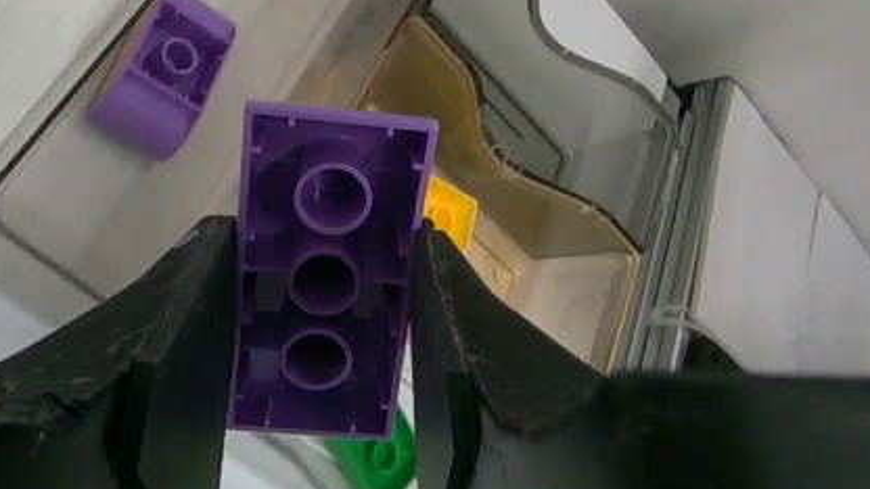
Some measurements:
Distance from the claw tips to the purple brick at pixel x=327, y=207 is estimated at 1.4cm.
